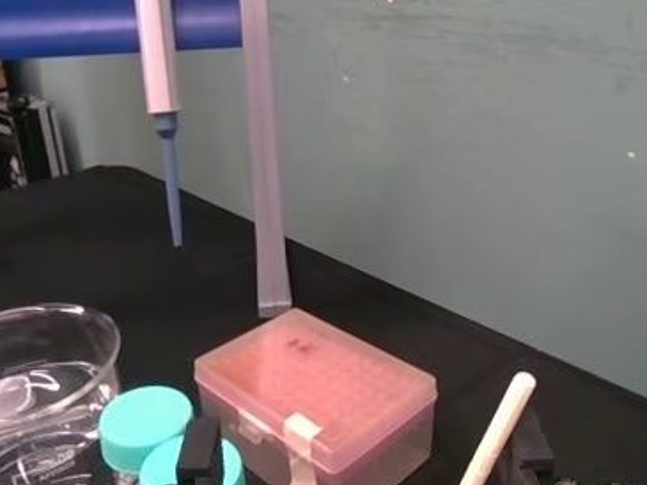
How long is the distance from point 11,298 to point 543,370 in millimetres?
437

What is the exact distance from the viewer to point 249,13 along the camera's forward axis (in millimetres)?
506

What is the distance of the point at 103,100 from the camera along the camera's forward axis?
1.568 meters

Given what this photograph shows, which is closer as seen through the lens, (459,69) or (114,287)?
(114,287)

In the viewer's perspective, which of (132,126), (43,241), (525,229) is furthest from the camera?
(132,126)

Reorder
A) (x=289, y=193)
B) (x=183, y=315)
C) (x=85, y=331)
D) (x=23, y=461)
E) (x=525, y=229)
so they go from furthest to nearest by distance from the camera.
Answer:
1. (x=289, y=193)
2. (x=525, y=229)
3. (x=183, y=315)
4. (x=85, y=331)
5. (x=23, y=461)

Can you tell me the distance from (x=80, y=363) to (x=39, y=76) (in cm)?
167.2

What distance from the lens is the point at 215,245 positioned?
0.685 metres

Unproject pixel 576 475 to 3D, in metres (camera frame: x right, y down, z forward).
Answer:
(0.140, 0.128, 0.395)

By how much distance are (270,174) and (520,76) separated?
360mm

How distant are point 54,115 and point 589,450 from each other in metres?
1.594

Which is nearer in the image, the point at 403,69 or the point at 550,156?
the point at 550,156

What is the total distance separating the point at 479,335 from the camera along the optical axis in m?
0.524

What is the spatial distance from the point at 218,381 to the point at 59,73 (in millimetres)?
1515

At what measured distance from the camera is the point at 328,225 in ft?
3.575

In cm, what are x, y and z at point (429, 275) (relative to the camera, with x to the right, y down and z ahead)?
(14.5, 4.4, 96.3)

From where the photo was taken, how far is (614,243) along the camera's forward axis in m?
0.736

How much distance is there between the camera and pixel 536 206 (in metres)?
0.792

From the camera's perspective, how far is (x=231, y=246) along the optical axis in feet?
2.230

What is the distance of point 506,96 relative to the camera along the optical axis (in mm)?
772

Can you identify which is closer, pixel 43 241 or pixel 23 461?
pixel 23 461

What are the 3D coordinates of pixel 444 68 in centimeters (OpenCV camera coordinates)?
(14.4, -20.9, 82.1)

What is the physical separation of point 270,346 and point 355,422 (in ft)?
0.272
